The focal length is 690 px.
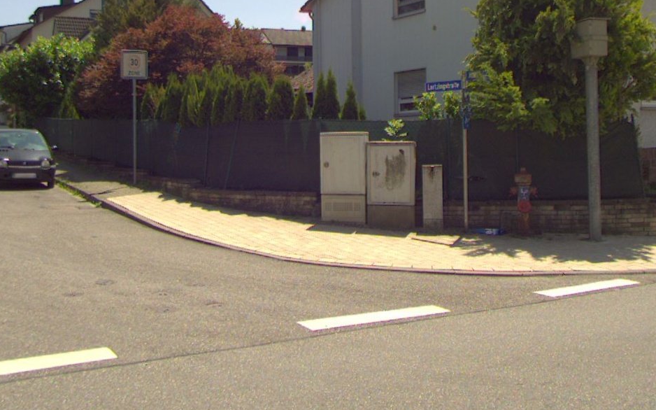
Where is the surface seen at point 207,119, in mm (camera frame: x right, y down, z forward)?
(-2439, -1642, 13674)

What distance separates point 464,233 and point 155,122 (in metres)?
8.45

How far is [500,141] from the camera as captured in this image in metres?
11.5

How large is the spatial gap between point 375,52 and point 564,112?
1185cm

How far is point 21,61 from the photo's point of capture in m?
29.3

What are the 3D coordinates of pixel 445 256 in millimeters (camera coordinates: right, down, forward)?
(1473, 614, 9006)

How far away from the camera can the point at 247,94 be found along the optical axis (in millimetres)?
12959

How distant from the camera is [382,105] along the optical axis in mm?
22132

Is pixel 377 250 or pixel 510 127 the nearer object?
pixel 377 250

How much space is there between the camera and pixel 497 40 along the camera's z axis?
1113 cm

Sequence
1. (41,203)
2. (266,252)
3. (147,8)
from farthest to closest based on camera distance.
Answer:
(147,8) → (41,203) → (266,252)

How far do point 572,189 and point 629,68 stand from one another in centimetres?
234

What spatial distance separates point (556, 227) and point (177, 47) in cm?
1352

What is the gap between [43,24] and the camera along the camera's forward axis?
49976 mm

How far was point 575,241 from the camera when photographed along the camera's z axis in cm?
1018

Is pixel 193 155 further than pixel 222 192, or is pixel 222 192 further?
pixel 193 155

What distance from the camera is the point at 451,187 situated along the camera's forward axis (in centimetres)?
1150

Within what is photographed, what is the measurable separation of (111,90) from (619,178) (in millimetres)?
12808

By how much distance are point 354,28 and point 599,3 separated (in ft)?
41.3

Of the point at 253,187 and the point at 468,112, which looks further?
the point at 253,187

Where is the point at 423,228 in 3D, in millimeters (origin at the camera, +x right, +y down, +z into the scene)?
(1463, 335, 10880)

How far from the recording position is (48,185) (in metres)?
16.9

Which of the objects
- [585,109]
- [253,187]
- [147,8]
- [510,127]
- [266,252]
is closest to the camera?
[266,252]
